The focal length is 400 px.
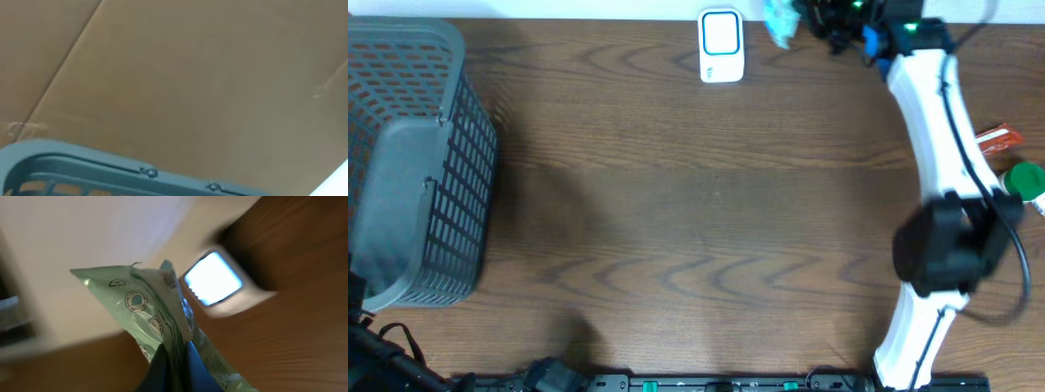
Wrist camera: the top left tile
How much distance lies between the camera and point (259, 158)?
72.3 centimetres

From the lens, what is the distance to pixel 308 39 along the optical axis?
22.45 inches

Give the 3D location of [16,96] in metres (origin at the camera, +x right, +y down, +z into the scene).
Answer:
(-0.184, -0.001, 0.530)

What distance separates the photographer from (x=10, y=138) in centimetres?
56.8

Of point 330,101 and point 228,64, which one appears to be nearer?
point 228,64

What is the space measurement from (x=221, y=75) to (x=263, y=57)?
67 millimetres

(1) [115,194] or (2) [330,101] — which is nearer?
(1) [115,194]

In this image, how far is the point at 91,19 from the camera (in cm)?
48.5

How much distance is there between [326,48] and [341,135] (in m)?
0.23

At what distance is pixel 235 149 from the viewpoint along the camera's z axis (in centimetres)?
68.9

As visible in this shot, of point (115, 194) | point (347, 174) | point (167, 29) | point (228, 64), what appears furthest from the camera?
point (347, 174)

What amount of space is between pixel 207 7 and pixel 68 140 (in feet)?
0.87

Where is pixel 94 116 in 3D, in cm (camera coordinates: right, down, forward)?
(-10.4, 2.5, 57.5)

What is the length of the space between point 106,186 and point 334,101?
1.391ft

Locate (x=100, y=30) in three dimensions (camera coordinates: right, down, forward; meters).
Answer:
(-0.082, -0.079, 0.496)

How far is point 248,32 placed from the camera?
1.774ft

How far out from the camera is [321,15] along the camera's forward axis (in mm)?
548

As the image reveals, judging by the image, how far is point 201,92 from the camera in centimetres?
59.0

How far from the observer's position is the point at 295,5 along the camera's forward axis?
20.82 inches

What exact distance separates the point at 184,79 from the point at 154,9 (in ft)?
0.38

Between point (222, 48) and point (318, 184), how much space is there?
458 mm

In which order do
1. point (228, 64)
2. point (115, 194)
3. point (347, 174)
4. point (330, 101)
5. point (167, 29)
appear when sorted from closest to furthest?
1. point (115, 194)
2. point (167, 29)
3. point (228, 64)
4. point (330, 101)
5. point (347, 174)

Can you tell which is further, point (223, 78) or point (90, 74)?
point (223, 78)
